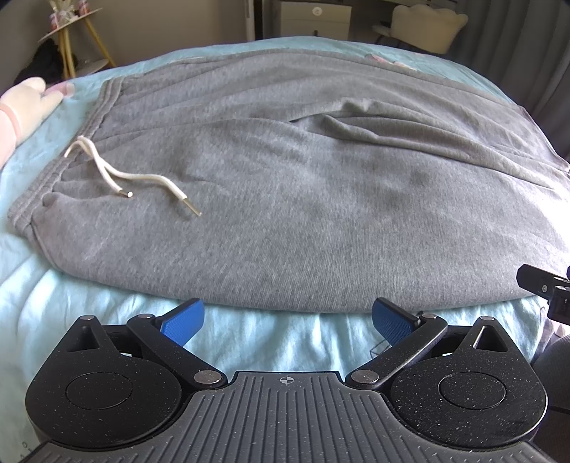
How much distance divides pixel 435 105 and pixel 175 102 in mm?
443

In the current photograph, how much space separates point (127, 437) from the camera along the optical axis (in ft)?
0.119

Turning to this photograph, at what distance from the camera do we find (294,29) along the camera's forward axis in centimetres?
111.4

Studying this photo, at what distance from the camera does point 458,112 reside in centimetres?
37.8

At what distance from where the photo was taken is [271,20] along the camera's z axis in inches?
45.34

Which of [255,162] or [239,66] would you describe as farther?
[239,66]

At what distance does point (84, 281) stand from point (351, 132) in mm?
340

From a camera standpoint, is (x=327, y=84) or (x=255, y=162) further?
(x=327, y=84)

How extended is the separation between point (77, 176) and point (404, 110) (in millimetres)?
460

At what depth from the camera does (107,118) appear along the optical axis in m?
0.340

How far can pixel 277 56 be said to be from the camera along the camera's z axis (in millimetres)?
422

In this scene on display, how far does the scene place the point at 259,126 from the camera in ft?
0.987

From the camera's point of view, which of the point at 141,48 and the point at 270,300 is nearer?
the point at 270,300

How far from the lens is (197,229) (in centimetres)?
23.0

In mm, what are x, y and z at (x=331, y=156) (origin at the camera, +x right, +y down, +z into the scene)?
(48, -90, 288)

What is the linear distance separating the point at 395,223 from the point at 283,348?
15.4 cm

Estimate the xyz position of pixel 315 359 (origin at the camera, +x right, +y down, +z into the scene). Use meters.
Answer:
(0.020, 0.089, 0.178)
